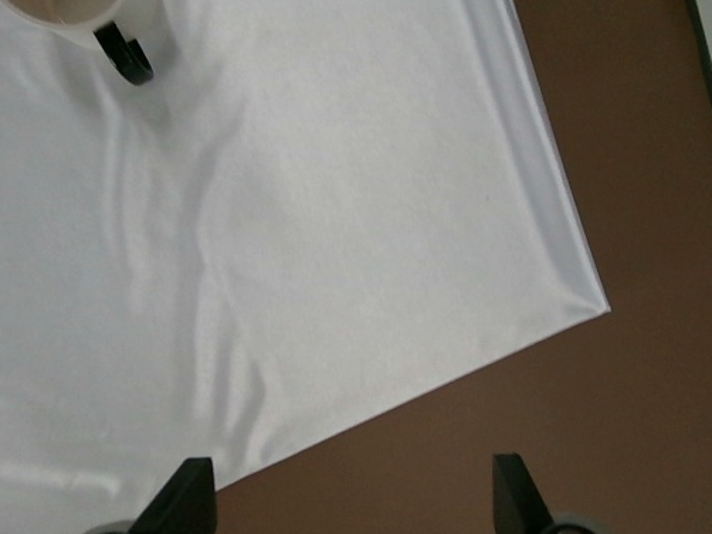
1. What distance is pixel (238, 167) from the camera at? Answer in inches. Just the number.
18.7
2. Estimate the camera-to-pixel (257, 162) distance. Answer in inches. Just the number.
18.7
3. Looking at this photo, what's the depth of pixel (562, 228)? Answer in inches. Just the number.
20.2
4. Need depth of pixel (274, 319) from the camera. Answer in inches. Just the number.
19.7
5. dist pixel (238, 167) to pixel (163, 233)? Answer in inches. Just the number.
3.3
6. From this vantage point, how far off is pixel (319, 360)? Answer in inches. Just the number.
20.1
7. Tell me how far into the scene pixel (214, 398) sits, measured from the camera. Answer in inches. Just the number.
19.9
